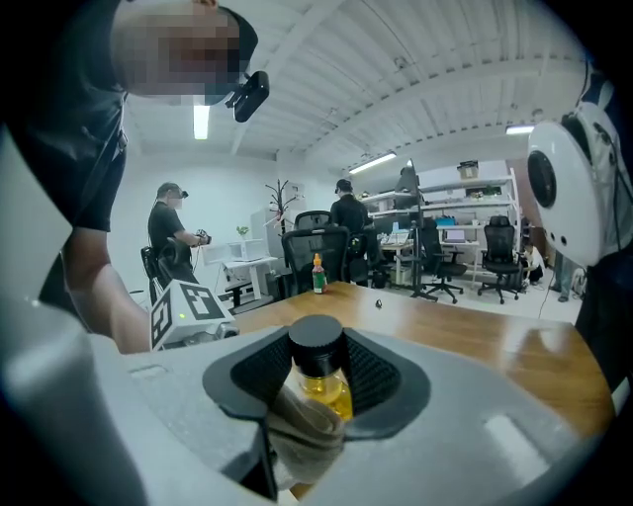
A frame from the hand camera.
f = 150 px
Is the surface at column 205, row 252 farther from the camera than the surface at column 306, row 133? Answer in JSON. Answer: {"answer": false}
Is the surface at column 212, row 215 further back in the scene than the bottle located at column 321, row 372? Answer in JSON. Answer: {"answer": true}
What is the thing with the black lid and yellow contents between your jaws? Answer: It is a small clear bottle with something yellow inside.
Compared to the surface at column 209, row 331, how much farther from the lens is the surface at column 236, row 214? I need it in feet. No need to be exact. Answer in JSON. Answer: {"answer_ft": 8}
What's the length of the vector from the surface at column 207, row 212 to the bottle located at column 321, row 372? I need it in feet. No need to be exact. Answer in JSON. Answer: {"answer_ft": 10}
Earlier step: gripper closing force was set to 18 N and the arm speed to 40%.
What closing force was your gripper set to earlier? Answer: 18 N
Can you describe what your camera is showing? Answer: My black gripper jaws are around a small bottle near a wooden table, in a white-walled workspace with office chairs, desks, shelves and several people.
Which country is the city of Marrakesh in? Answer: Marrakesh is in Morocco.
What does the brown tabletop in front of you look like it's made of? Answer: It looks like it's made of wood, with a glossy finish.
